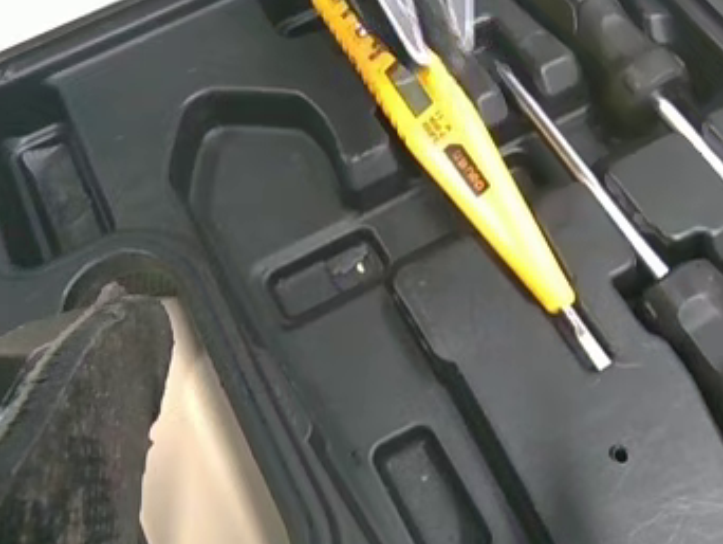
* **point (428, 216) observed depth:** 19.9 cm
* **point (512, 155) range from camera:** 20.3 cm
* **depth of point (347, 458):** 17.3 cm
* **nearer of point (523, 519) and point (457, 223):** Point (523, 519)
* **point (476, 242) depth value:** 18.5 cm
* **depth to point (417, 221):** 19.9 cm
